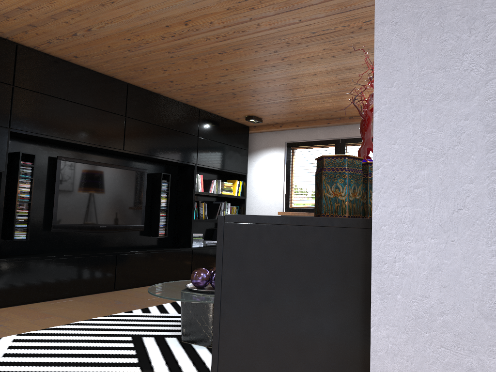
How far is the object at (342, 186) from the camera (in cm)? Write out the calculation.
Opposite edges: (338, 154), (338, 217)
Physical span: about 13.7 cm
Span in the image = 217 - 154 = 63 px
Focal length: about 430 px
Depth = focal length * physical span / span in the image = 430 * 13.7 / 63 = 93.5 cm
